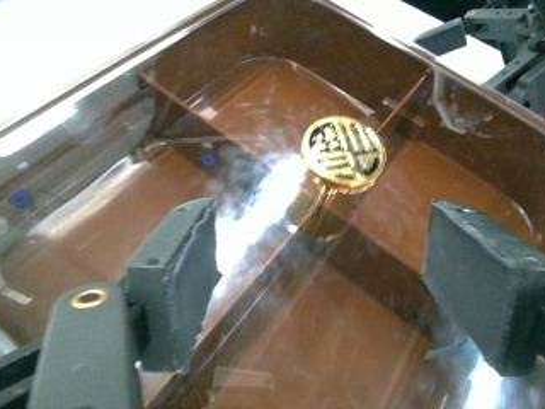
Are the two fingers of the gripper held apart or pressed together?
The two fingers of the gripper are held apart.
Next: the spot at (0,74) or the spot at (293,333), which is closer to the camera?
The spot at (293,333)
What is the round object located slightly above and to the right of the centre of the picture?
It is a gold-coloured knob with a black pattern on its top.
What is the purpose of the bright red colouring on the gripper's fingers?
The fingers are dark grey, not red.
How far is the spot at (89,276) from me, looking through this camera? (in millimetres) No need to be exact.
193 millimetres
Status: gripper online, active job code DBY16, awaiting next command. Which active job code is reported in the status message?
DBY16
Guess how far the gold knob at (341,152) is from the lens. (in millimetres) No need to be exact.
136 millimetres
